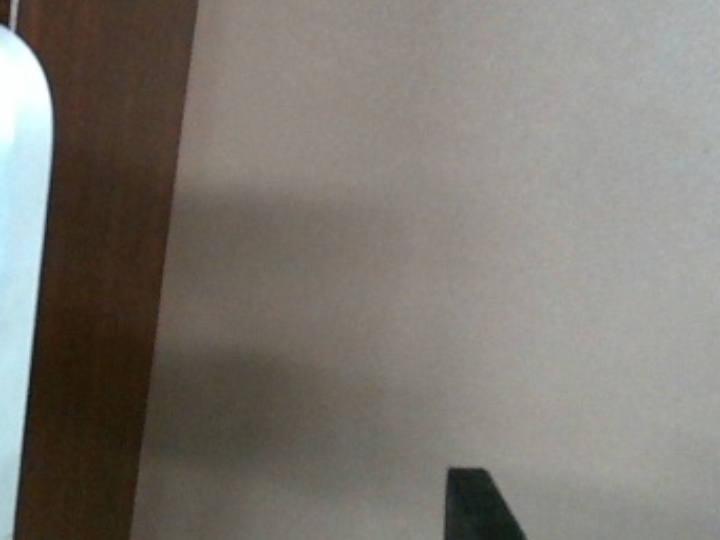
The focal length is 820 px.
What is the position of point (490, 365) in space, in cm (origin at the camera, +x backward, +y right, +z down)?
(-26.7, 4.0, 3.0)

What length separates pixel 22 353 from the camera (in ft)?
0.432

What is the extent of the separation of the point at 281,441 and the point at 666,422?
12.0 cm

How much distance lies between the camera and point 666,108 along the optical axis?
24.8cm

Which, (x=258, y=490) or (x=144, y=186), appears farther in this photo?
(x=258, y=490)

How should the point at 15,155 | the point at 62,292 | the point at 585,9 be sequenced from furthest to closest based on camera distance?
the point at 585,9 > the point at 62,292 > the point at 15,155

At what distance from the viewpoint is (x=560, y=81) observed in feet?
0.826

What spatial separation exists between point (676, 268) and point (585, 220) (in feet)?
0.094

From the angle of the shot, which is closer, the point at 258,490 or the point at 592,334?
the point at 592,334

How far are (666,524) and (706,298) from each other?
0.069 metres

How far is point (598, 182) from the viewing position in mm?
254

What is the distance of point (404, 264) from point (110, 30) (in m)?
0.118

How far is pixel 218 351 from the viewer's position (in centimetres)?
28.3

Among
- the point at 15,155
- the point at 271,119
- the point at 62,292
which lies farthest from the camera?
the point at 271,119

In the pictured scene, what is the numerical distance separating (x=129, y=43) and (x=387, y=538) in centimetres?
17.9

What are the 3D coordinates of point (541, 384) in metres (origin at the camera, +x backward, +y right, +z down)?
(-0.265, 0.055, 0.035)

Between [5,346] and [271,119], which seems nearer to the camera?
[5,346]

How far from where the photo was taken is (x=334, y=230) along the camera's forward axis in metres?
0.270

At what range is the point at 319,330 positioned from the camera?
0.275 m

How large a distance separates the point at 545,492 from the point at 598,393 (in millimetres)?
36

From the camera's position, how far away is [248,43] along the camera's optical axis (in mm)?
267

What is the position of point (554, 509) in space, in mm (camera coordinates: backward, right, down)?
(-269, 59, 74)

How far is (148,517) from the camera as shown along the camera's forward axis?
0.296 metres
